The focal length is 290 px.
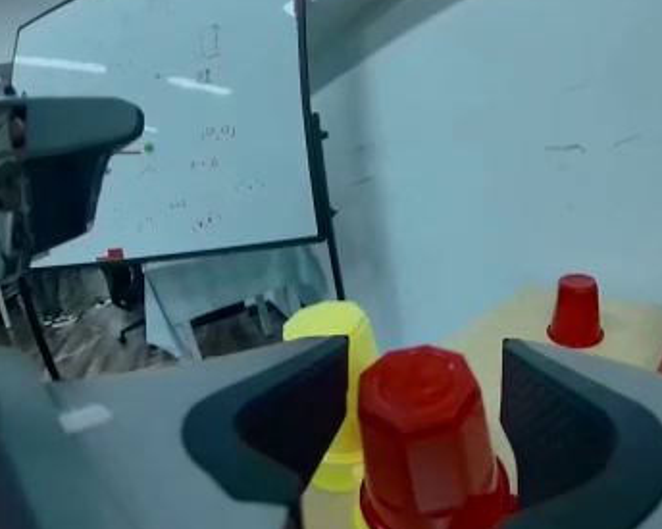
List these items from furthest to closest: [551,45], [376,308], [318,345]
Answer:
1. [376,308]
2. [551,45]
3. [318,345]

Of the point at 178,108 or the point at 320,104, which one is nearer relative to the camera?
the point at 178,108

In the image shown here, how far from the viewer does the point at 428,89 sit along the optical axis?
544mm

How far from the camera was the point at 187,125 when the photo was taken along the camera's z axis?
28.67 inches

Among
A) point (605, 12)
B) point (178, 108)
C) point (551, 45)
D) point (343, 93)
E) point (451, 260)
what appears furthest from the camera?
point (343, 93)

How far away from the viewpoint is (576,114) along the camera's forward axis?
11.48 inches

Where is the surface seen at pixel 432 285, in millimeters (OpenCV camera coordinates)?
(252, 61, 720)

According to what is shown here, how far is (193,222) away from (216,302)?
1.521 ft

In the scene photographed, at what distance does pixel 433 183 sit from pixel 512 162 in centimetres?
21.3

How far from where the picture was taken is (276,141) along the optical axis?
717 mm

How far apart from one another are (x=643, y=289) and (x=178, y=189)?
1028 millimetres

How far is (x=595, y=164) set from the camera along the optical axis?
0.293 meters

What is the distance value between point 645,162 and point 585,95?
5.49 inches

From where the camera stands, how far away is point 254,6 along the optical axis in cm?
62.5

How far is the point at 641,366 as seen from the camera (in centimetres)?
19.4

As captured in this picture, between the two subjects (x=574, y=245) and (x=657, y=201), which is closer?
(x=657, y=201)

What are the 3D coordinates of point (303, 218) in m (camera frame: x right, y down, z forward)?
(-0.073, -0.116, 0.760)

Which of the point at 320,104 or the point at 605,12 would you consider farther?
the point at 320,104

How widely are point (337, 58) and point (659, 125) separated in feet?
3.088

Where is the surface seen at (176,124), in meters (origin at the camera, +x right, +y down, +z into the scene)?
(-0.437, -0.347, 0.730)

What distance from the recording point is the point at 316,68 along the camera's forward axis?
98.8 cm

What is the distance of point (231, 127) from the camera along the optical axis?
0.719 m

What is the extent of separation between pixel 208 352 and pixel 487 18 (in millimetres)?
2257
